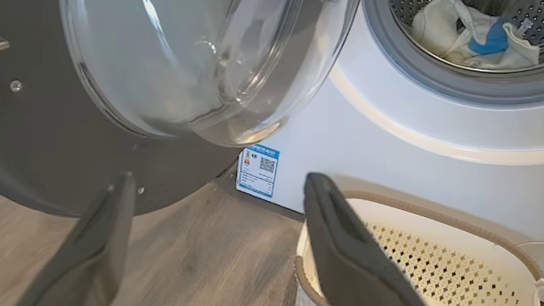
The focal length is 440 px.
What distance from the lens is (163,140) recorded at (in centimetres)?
39.0

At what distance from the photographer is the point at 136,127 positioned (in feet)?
1.14

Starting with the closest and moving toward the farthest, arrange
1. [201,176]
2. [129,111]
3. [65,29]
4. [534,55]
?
[65,29]
[129,111]
[201,176]
[534,55]

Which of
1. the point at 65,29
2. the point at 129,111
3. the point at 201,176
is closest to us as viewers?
the point at 65,29

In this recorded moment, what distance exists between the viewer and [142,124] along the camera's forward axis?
0.35 m

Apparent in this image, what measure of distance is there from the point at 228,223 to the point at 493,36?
1.737 ft

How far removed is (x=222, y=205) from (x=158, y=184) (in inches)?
17.07

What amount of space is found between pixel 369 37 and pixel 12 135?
47.6 centimetres

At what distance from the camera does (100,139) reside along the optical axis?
32.3 centimetres

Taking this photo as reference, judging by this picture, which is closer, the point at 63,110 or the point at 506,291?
the point at 63,110

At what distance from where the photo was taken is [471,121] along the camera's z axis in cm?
61.3

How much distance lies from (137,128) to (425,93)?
0.42m

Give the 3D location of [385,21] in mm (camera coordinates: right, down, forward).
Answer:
(150, -174, 583)

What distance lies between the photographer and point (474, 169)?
2.076 ft

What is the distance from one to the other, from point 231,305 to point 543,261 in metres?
0.46

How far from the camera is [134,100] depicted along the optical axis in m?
0.32

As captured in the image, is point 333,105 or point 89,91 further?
point 333,105

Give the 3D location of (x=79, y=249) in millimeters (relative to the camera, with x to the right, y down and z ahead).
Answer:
(-36, 18, 79)

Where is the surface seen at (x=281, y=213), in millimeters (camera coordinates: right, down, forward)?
(17, 116, 849)

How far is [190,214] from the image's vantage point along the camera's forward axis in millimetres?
822

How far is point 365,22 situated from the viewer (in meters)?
0.59

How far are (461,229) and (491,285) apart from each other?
8.8 cm

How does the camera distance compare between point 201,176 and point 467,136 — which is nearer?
point 201,176
